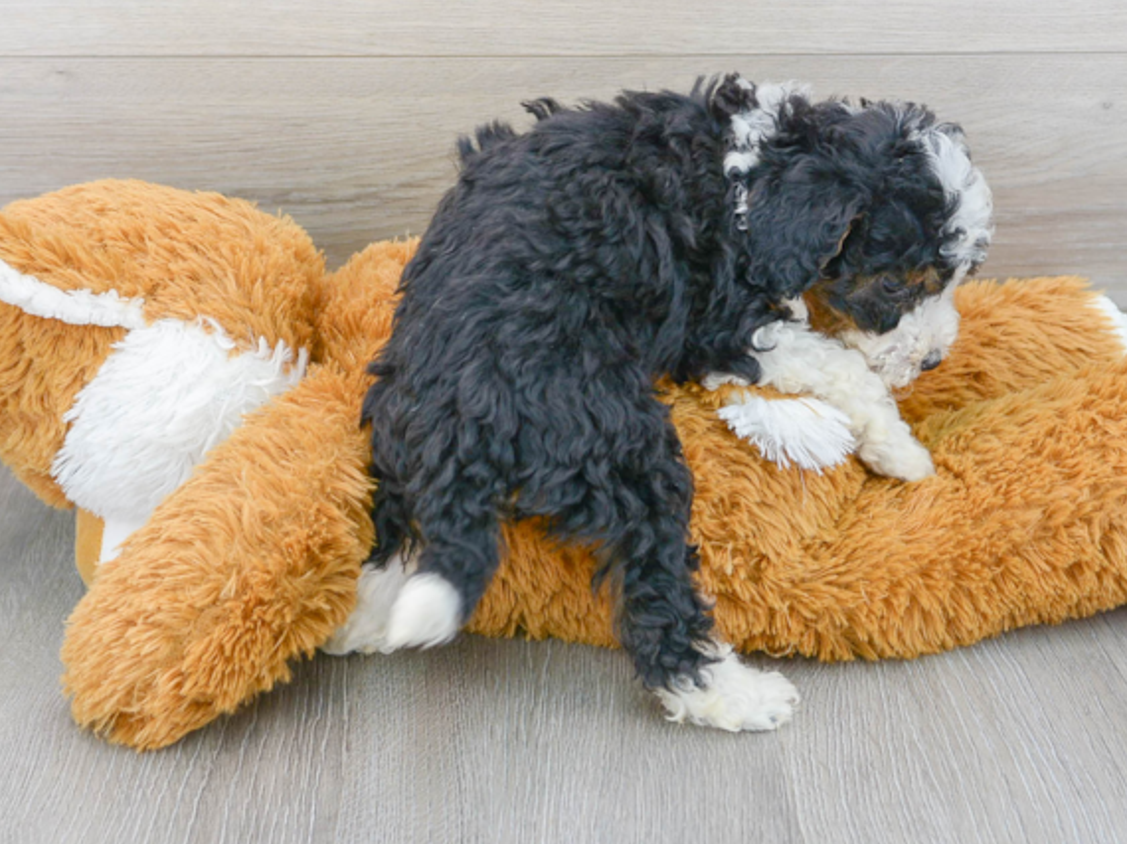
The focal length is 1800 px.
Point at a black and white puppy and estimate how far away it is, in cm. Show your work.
Position in the image: (637, 309)
Edges: (329, 647), (922, 107)
Span in pixels = √((922 - 329)² + (647 - 107)²) = 802 px
Real span ≈ 36.1 cm
Distance from the camera = focal length × real span / span in pixels = 1800 × 36.1 / 802 = 81.0 cm
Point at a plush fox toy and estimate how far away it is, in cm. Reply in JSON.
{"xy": [785, 528], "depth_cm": 86.0}
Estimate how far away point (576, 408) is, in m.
0.789
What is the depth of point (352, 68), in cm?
101.8
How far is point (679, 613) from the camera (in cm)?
80.1
